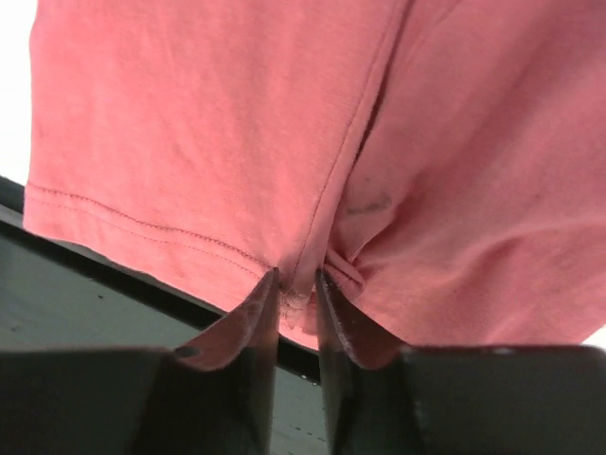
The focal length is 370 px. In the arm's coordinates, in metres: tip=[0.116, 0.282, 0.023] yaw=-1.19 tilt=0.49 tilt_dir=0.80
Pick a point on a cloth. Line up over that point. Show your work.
Cloth: at (409, 147)
Going straight down, the gripper lands at: (296, 280)
Error right in the picture ≈ 0.038 m
Error up in the picture ≈ 0.055 m
Picture right, in the arm's axes = (cos(yaw), sin(yaw)) = (cos(-1.19), sin(-1.19)) = (0.372, -0.928)
Picture up, in the arm's axes = (-sin(yaw), cos(yaw)) = (0.928, 0.372)
Move = error right * picture right + error up * picture up = 0.038 * (0.372, -0.928) + 0.055 * (0.928, 0.372) = (0.065, -0.015) m
Target = tip + move = (0.116, 0.282) + (0.065, -0.015) = (0.181, 0.267) m
Length of the move = sqrt(0.065^2 + (-0.015)^2) = 0.067 m
Lined up before the move (within 0.02 m)? 0.067 >= 0.02, so no
